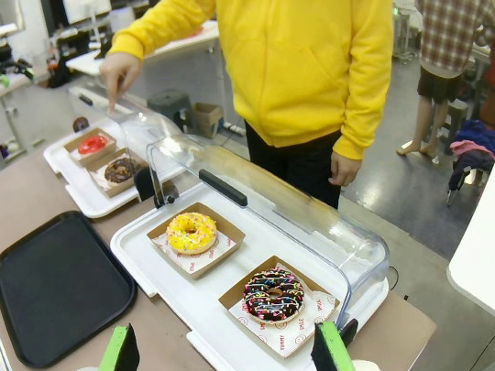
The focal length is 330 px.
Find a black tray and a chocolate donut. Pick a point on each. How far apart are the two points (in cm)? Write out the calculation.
Black tray: pixel (63, 286), depth ≈ 56.9 cm
Chocolate donut: pixel (273, 293), depth ≈ 49.3 cm
Difference in the image plane ≈ 39.4 cm
Depth difference = 56.9 − 49.3 = 7.6 cm
Distance = √(difference in the image plane² + depth difference²) = √(39.4² + 7.6²) = 40.1 cm
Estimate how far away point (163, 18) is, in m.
0.635
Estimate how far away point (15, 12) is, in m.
2.978
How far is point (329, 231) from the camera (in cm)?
39.4
